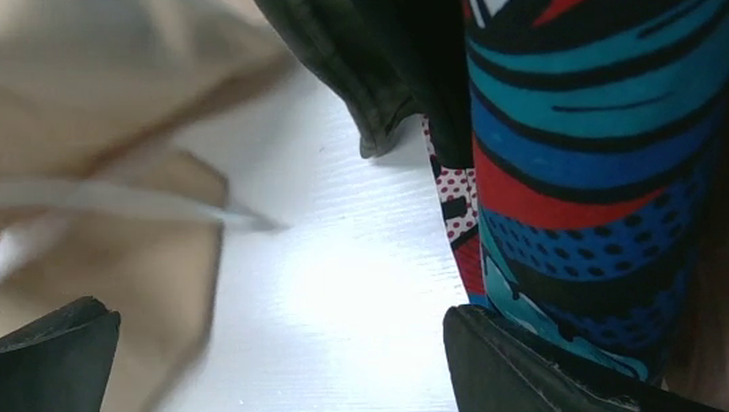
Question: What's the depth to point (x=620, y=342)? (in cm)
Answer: Depth: 11.2 cm.

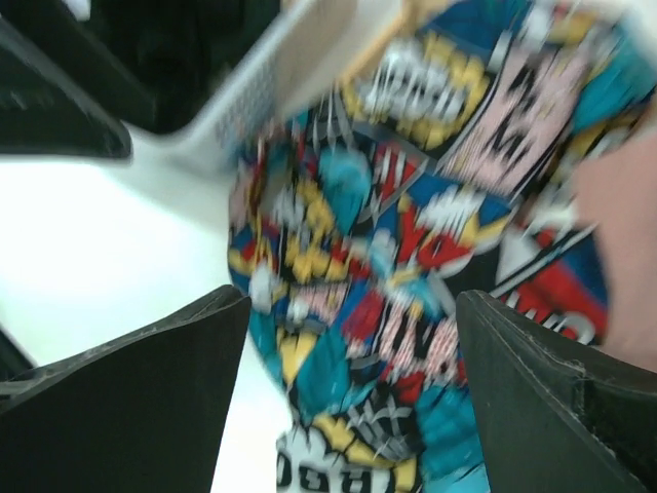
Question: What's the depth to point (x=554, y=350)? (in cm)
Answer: Depth: 8.7 cm.

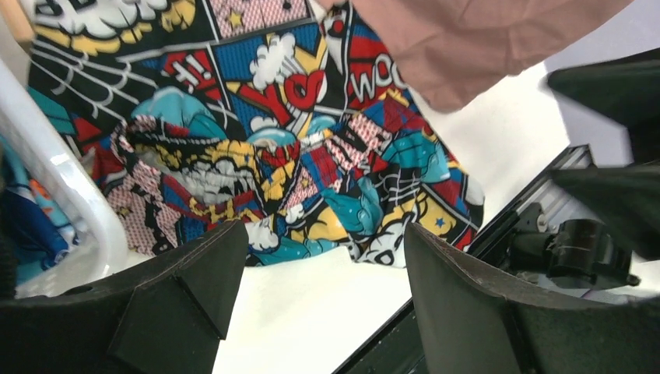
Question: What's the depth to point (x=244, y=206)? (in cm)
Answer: Depth: 27.5 cm.

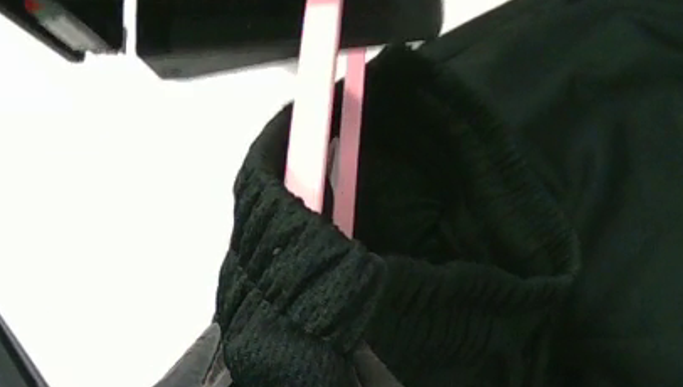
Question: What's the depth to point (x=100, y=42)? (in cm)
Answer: Depth: 17.9 cm.

